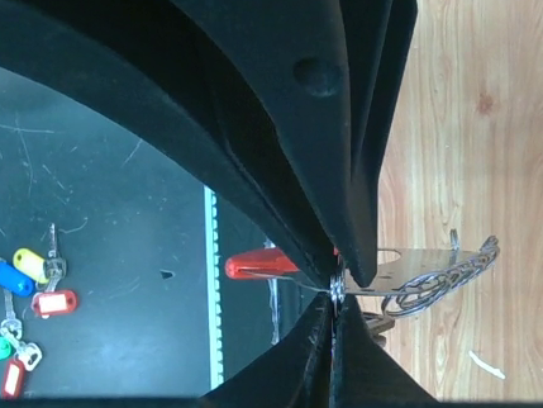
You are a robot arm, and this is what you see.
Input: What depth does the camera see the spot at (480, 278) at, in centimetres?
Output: ~41.3 centimetres.
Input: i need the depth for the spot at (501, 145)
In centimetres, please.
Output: ~41.1 centimetres.
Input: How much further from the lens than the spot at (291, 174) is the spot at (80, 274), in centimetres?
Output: ~43.1 centimetres.
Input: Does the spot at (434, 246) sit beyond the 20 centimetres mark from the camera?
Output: Yes.
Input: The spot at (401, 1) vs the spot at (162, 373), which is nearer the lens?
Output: The spot at (401, 1).
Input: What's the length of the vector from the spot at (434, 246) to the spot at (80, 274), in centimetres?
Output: ~34.3 centimetres.
